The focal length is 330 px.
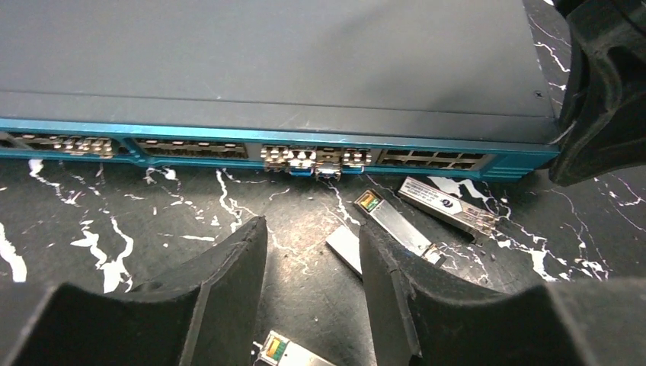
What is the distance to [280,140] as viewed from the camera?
0.165 metres

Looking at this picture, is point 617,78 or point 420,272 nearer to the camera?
point 420,272

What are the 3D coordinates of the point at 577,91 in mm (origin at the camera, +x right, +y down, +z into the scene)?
(123, -45, 154)

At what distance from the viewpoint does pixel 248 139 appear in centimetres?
16.5

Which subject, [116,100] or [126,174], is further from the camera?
[126,174]

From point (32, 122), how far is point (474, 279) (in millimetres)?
246

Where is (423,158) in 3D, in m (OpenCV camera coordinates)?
(0.060, -0.016, 0.187)

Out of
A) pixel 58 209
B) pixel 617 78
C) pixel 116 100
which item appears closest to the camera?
pixel 617 78

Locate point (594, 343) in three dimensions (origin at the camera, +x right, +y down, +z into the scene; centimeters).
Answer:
(2.6, 1.5, 3.0)

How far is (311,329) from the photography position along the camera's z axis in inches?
6.81

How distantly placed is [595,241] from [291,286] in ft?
0.609

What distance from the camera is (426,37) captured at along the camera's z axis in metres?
0.193

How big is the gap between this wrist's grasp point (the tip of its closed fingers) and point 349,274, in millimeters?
51

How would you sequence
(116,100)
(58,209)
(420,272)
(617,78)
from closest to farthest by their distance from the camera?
(420,272), (617,78), (116,100), (58,209)

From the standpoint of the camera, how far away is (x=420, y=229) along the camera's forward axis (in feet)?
0.642

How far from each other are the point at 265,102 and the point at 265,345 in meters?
0.125

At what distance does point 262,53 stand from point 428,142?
0.336 feet

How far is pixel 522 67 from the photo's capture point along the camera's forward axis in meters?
0.188

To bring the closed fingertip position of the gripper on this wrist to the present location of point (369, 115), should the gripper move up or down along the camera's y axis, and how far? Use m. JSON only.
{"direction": "up", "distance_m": 0.055}

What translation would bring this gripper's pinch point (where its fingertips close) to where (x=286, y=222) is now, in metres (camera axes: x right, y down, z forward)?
(-0.015, 0.003, 0.044)

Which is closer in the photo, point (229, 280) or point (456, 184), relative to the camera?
point (229, 280)

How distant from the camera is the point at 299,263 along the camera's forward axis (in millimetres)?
185

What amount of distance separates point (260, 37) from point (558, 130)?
0.170 meters

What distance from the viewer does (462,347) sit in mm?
53

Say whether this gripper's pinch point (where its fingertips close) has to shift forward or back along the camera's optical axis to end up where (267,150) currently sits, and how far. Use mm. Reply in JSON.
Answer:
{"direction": "forward", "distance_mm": 23}

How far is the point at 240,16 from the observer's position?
19.2cm

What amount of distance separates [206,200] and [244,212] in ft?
0.077
